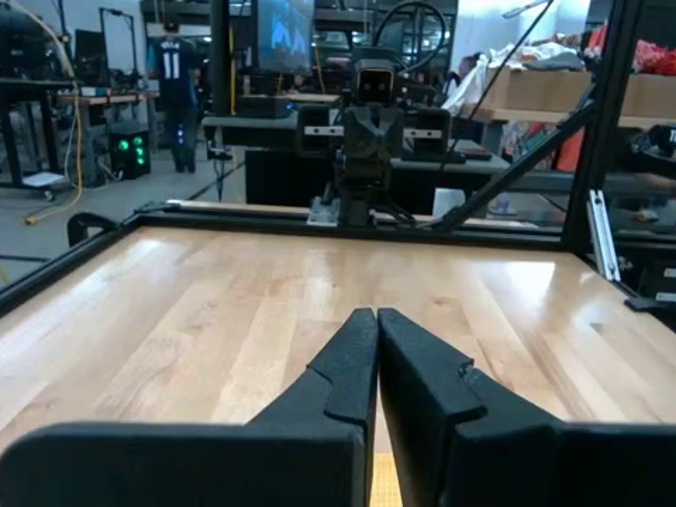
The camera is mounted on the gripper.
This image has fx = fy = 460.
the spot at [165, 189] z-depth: 442.8 cm
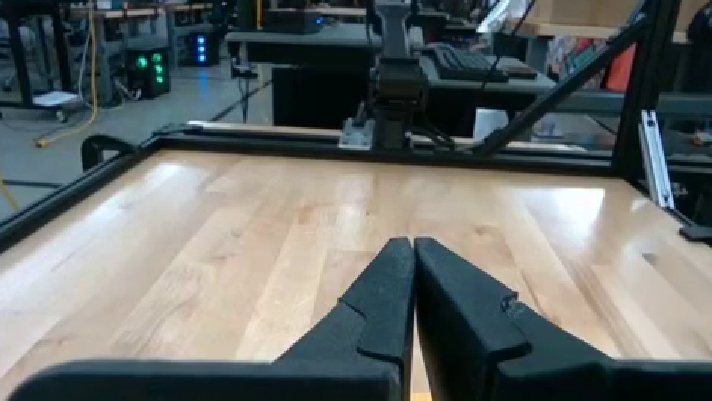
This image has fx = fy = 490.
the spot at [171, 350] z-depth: 35.2 cm
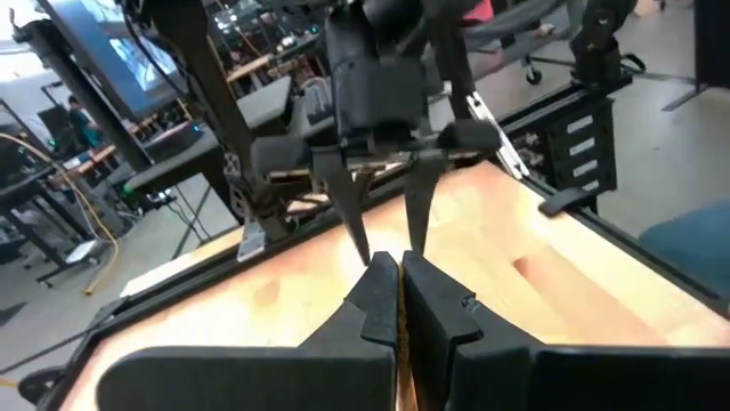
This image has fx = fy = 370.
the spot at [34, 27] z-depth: 83.2 cm
